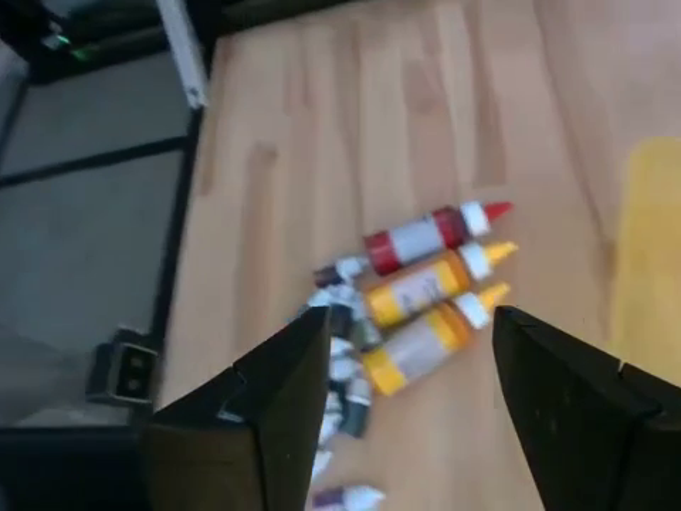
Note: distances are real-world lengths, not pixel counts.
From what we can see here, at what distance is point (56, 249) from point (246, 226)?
1629mm

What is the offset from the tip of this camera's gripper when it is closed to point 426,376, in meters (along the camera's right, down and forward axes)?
(0.045, 0.073, 0.232)

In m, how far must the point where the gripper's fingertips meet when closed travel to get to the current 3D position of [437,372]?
0.247

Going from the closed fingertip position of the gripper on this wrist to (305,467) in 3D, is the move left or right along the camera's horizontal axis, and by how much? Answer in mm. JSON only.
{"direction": "left", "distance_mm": 26}

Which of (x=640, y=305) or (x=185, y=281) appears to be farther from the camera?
(x=185, y=281)

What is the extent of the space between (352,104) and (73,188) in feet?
5.824

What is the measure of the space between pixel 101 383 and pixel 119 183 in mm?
1629

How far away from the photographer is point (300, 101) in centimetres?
49.9

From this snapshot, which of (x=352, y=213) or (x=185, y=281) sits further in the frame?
(x=185, y=281)

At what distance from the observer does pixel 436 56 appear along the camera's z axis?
1.523 feet

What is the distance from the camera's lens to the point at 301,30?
547 mm

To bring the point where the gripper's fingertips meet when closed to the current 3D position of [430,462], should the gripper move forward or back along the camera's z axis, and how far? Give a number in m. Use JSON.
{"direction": "forward", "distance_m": 0.208}

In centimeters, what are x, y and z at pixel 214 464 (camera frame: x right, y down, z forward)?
(-1.3, 2.1, 4.8)

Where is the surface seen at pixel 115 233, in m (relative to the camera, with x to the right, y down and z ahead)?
(-0.800, -0.079, 1.709)

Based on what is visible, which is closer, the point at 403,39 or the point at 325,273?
the point at 325,273

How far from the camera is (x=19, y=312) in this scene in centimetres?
169.8

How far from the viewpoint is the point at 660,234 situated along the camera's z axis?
324mm

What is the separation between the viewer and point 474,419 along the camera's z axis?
1.041 feet

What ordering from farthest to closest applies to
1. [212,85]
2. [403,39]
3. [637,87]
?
1. [212,85]
2. [403,39]
3. [637,87]

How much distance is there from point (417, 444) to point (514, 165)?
0.791 ft

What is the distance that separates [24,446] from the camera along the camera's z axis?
1.45 inches

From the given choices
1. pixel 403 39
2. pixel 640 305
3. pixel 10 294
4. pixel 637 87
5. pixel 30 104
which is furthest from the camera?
pixel 30 104

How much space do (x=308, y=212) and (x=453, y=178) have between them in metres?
0.137

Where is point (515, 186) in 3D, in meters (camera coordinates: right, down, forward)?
(0.149, -0.058, 0.378)

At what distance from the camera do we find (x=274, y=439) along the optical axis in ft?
0.218

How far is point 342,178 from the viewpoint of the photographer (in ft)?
1.442

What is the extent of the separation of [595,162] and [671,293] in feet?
0.397
